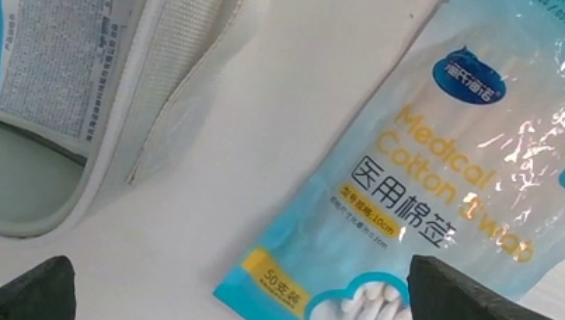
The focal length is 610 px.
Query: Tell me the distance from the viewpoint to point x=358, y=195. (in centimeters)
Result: 22.5 cm
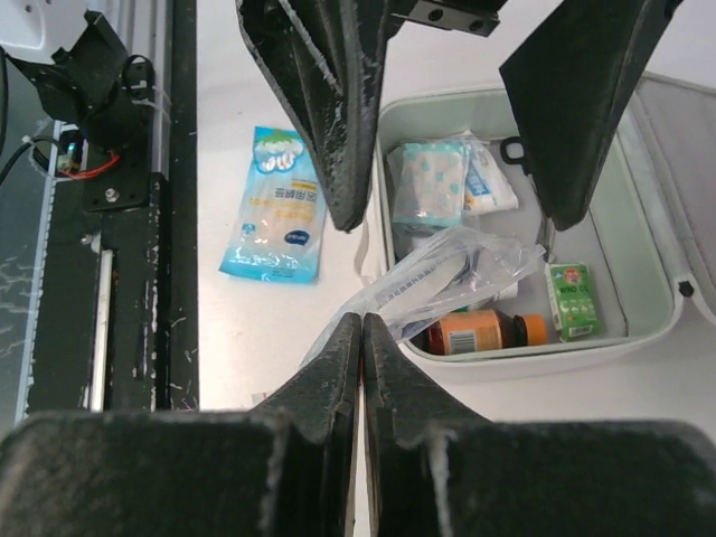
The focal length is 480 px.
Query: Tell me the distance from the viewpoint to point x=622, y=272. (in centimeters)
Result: 42.9 cm
